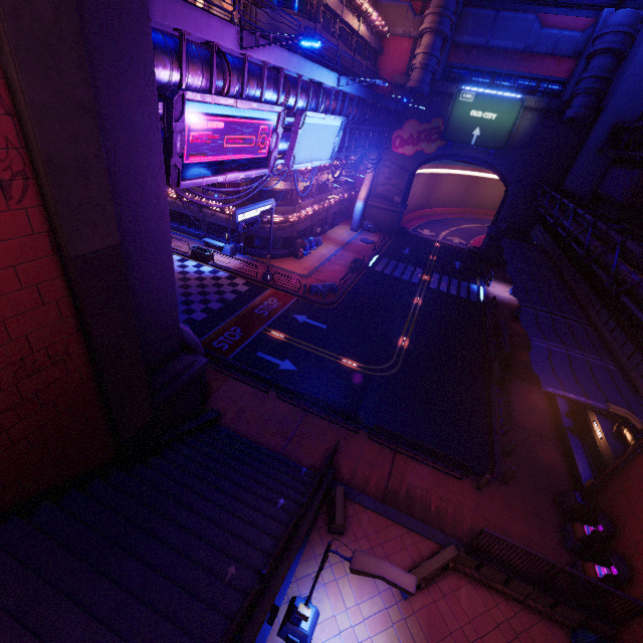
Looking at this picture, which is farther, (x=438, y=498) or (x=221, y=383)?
(x=221, y=383)

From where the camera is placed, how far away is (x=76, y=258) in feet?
22.6

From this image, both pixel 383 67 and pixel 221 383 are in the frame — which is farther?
pixel 383 67

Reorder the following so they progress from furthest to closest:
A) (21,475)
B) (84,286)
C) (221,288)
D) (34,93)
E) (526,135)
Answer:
(526,135)
(221,288)
(21,475)
(84,286)
(34,93)

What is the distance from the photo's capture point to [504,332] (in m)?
27.0

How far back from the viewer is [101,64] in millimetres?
7141

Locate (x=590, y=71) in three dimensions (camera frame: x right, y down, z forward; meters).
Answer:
(25.89, -24.05, 30.97)

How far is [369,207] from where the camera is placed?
47375 mm

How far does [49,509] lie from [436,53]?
46.8m

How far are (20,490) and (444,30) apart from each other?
4766cm

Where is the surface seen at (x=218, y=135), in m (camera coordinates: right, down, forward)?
(-4.00, -7.24, 12.49)

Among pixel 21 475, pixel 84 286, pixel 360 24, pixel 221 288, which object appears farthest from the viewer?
pixel 360 24

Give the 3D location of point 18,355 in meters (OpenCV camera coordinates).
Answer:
(-6.39, 0.71, 6.78)

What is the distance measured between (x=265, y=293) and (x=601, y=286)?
2381cm

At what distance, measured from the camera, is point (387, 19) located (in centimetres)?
3841

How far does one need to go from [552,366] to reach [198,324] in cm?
2109

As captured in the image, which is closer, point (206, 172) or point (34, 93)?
point (34, 93)

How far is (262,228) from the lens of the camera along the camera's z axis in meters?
31.9

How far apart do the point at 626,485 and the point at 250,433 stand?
1619 cm

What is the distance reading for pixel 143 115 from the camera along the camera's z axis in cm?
840

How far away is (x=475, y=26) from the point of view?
35.8 metres

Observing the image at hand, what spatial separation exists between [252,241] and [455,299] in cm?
2176

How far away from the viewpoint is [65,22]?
5398 mm
